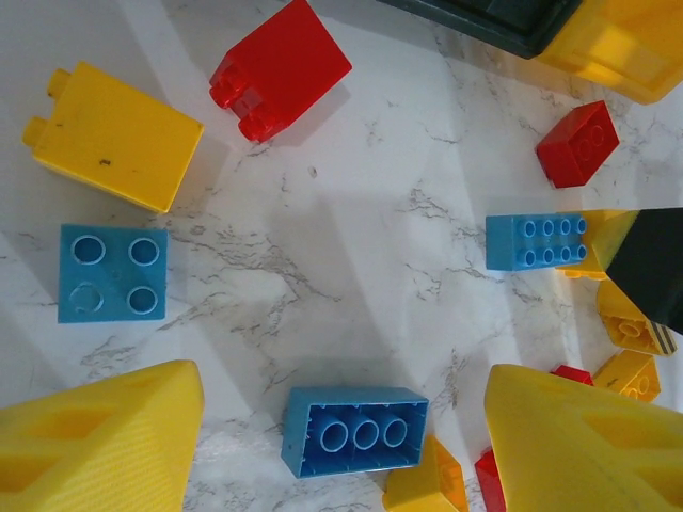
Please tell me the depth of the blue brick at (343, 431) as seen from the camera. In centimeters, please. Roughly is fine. It's about 18 cm away.
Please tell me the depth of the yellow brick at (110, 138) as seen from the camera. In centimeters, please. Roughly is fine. It's about 12 cm away.
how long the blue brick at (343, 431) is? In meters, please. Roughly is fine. I'd say 0.07 m.
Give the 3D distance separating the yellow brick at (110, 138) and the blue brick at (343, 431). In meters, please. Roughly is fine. About 0.14 m.
